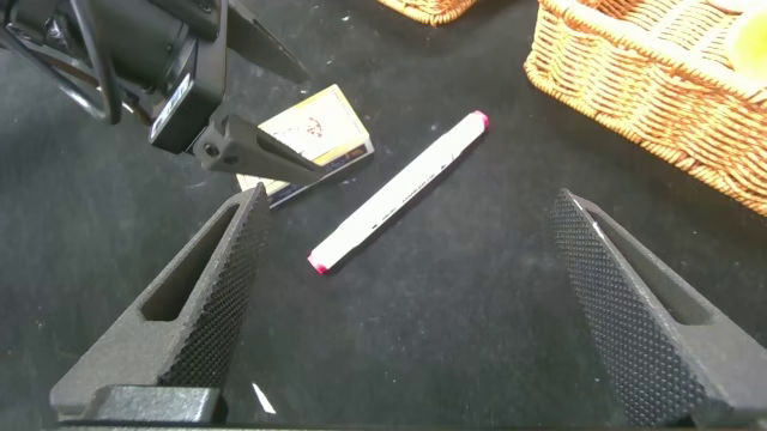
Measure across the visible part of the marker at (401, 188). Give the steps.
Physical span ≈ 15.0 cm
Edges: (313, 266), (485, 115)
Apparent span = √((485 - 313)² + (266 - 115)²) = 229 px
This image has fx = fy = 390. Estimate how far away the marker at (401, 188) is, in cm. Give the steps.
Distance from the camera = focal length · physical span / apparent span = 390 · 15.0 / 229 = 25.5 cm
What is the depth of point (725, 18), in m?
0.264
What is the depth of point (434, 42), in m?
0.316
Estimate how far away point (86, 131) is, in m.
0.363
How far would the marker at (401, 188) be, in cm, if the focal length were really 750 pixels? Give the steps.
Distance from the camera = focal length · physical span / apparent span = 750 · 15.0 / 229 = 49.1 cm
